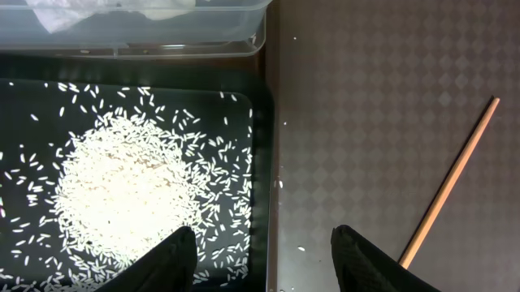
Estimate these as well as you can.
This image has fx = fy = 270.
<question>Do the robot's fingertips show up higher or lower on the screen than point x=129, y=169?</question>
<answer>lower</answer>
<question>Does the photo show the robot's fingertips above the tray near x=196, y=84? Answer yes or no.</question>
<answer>no</answer>
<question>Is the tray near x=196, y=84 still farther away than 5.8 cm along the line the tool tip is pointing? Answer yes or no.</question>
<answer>yes</answer>
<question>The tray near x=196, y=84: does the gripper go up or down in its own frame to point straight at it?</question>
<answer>up</answer>
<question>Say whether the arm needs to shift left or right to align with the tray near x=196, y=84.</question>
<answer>left</answer>
